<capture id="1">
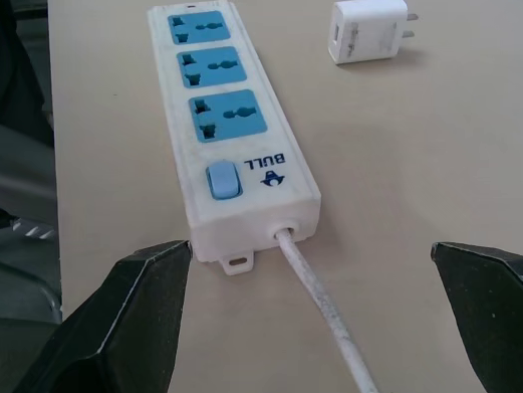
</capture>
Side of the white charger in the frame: right.
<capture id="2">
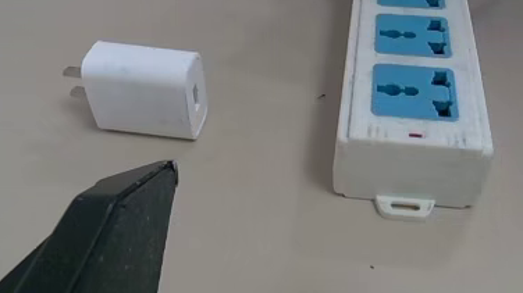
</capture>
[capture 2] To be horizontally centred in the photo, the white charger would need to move right.
